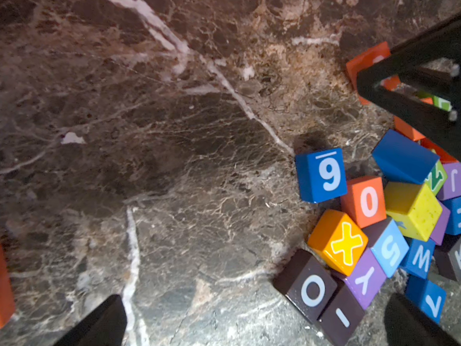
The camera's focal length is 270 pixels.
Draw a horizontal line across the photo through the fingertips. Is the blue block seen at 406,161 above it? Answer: Yes.
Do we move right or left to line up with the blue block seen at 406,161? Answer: Right.
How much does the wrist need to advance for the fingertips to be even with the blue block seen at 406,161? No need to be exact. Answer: About 0.12 m.
